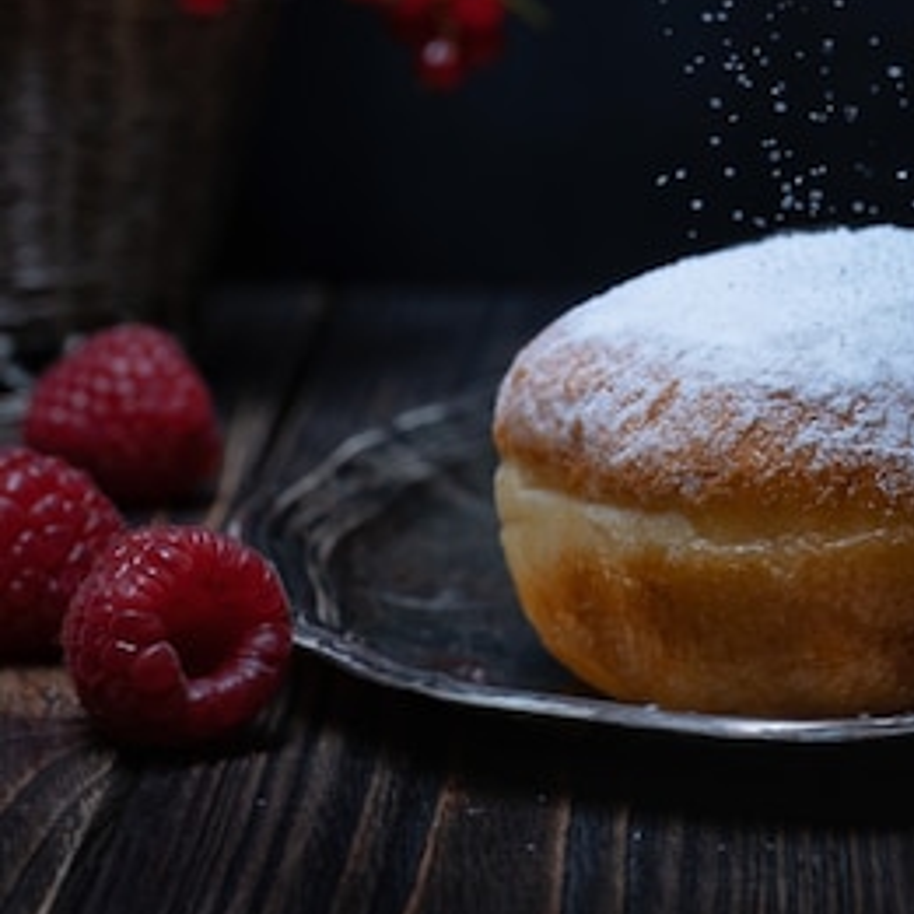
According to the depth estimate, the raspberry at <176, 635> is fifty-one centimetres from the camera.
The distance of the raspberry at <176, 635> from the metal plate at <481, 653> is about five centimetres.
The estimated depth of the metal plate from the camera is fifty-four centimetres.
